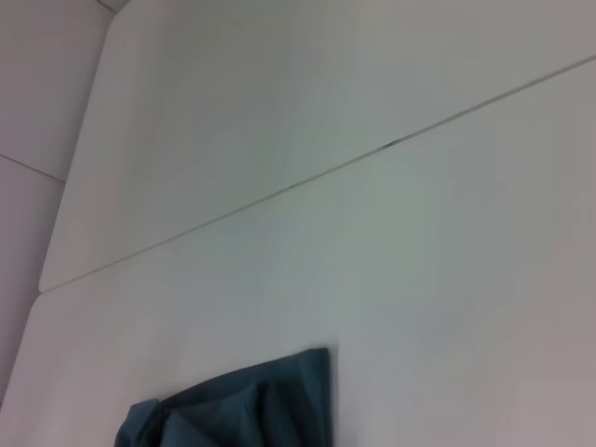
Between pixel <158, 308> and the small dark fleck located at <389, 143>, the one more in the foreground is the small dark fleck located at <389, 143>.
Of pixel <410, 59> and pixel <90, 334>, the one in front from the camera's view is pixel <410, 59>.
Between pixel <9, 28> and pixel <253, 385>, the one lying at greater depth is pixel <9, 28>.
